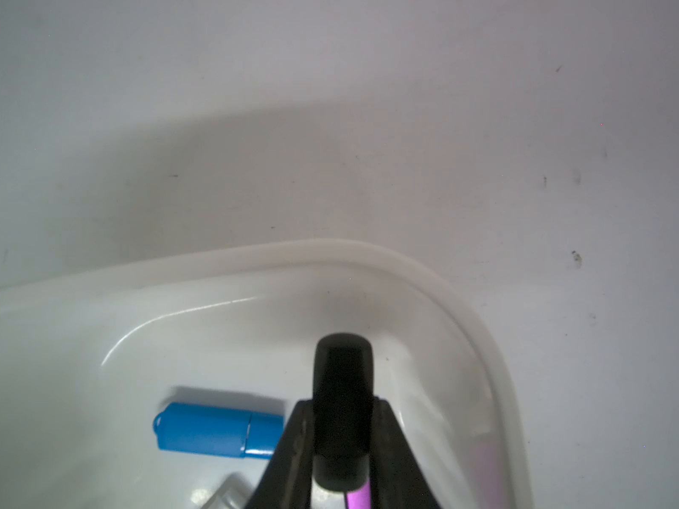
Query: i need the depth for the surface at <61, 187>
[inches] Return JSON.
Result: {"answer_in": 4.7}
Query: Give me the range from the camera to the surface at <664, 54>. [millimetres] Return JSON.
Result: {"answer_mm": 149}
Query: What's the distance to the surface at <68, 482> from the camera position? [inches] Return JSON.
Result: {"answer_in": 4.7}
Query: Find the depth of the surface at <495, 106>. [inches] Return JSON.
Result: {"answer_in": 5.5}
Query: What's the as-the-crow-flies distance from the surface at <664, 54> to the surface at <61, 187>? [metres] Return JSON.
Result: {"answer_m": 0.295}
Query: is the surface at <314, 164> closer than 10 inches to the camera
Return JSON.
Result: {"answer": true}
